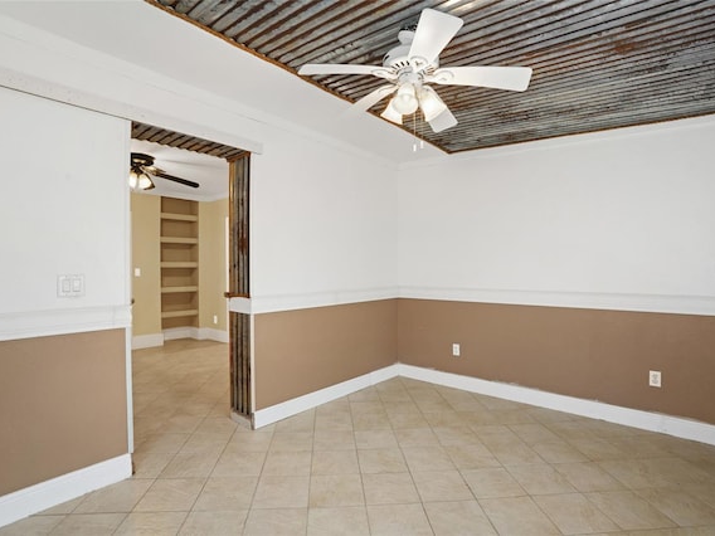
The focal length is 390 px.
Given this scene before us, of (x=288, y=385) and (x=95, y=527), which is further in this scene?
(x=288, y=385)

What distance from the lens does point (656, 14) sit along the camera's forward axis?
183 centimetres

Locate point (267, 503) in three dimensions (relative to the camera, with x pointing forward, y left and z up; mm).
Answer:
(2152, 492, -1288)

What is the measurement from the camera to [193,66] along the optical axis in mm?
2341

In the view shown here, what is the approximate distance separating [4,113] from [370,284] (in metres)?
3.13

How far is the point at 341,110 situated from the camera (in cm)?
303

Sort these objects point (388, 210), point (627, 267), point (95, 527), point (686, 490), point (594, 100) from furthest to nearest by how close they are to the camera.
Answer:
point (388, 210) → point (627, 267) → point (594, 100) → point (686, 490) → point (95, 527)

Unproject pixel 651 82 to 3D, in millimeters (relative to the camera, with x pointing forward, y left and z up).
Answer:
(2503, -1864, 1179)

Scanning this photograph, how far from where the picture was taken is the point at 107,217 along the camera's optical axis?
2280 millimetres

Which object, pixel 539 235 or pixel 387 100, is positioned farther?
pixel 539 235

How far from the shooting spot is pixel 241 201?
3154mm

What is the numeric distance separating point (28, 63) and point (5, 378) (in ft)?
5.15

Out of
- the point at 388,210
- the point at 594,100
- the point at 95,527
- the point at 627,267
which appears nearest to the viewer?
the point at 95,527

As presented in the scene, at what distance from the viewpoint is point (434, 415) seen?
3.41m

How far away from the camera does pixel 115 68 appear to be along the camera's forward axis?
2263 mm

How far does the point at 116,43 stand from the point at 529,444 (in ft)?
11.9

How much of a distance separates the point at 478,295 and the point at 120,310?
314cm

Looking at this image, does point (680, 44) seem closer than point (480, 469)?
Yes

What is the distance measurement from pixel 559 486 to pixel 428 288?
2342mm

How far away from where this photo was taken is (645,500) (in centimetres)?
220

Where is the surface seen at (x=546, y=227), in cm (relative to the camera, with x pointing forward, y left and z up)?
(366, -175, 38)

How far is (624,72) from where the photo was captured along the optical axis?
2.38 metres

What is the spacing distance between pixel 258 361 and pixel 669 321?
3245 mm
